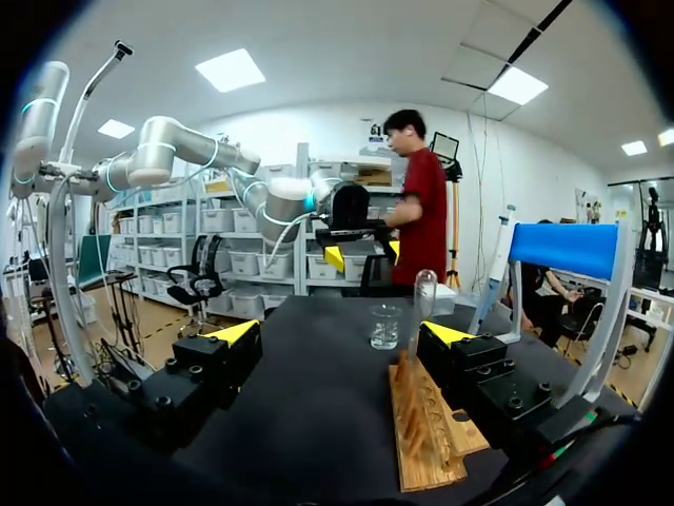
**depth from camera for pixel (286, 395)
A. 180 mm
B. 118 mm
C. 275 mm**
C

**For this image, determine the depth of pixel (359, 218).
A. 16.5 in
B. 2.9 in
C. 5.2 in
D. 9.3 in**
A

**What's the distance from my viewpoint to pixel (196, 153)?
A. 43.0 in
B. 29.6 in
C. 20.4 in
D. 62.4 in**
C

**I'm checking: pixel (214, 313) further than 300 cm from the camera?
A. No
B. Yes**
A

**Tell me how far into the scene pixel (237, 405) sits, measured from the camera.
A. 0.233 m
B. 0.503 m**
A

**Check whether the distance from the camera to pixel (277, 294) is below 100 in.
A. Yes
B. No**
A

